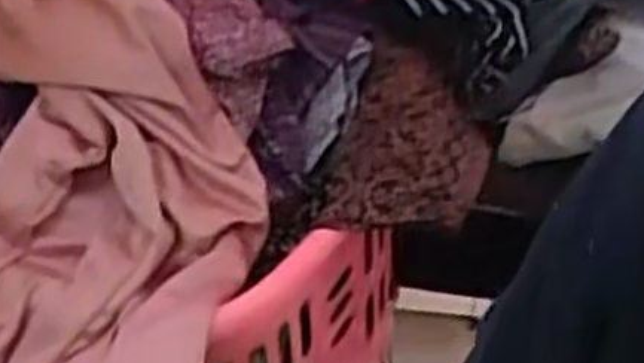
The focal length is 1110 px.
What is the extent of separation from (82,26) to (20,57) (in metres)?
0.059

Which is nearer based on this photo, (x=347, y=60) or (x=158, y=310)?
(x=158, y=310)

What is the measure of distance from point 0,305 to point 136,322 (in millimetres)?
116

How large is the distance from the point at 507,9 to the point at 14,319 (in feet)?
2.242

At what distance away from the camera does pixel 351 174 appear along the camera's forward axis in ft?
3.053

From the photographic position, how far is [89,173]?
3.063 ft

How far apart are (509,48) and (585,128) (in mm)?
128

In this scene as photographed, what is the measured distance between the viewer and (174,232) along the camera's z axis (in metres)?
0.917

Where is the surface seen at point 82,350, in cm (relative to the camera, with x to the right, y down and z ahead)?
(-19.1, 13.5, 88.2)

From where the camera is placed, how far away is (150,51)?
93.4 cm

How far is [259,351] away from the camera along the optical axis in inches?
35.64

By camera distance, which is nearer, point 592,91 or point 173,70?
point 173,70

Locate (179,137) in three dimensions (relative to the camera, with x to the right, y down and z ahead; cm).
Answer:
(-12.1, -3.7, 94.1)

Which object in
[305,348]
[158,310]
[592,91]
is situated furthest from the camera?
[592,91]

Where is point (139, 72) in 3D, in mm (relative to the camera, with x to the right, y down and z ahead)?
(-155, -93, 943)

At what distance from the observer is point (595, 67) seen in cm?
124.6

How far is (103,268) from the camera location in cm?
92.6

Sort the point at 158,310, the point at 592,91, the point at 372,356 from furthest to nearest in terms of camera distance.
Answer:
the point at 592,91
the point at 372,356
the point at 158,310

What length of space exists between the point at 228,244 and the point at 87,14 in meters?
0.240

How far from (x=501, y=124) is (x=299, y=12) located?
1.036 ft

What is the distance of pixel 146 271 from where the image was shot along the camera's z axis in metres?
0.900

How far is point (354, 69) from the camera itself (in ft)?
3.473

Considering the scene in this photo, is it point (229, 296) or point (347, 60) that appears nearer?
point (229, 296)
